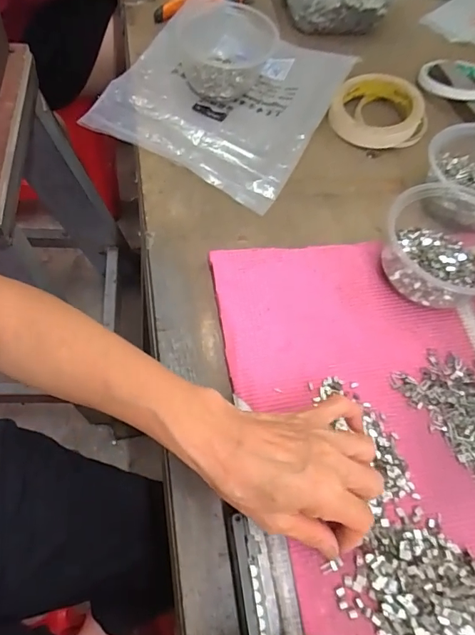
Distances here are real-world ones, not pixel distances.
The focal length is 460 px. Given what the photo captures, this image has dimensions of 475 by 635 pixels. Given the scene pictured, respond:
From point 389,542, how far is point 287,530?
88 mm

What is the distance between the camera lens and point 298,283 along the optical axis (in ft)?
1.440

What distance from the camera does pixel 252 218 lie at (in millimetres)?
475

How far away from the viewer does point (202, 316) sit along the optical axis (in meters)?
0.419

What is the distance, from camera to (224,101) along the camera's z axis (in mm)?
531

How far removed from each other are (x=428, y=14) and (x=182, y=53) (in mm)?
371

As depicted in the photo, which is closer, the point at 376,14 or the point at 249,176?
the point at 249,176

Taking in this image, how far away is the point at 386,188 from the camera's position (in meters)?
0.520

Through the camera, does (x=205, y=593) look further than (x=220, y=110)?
No

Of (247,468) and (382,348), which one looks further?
(382,348)

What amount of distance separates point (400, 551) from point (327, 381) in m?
0.128

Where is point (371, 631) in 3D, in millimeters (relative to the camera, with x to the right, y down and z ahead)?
(84, 208, 329)

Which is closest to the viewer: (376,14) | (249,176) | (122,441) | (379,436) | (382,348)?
(379,436)

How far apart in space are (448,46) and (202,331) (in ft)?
1.777

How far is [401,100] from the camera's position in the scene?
563mm

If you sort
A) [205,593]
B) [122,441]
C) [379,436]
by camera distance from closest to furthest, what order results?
[205,593] → [379,436] → [122,441]

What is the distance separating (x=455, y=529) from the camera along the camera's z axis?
37.2cm

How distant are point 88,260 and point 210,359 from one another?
83.7cm

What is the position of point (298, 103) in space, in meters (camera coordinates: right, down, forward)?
(0.065, -0.251, 0.542)

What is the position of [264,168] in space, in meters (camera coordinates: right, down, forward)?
(0.024, -0.162, 0.501)

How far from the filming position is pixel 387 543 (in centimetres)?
35.3

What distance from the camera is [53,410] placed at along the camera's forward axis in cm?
100.5

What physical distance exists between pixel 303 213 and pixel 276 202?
0.099 feet
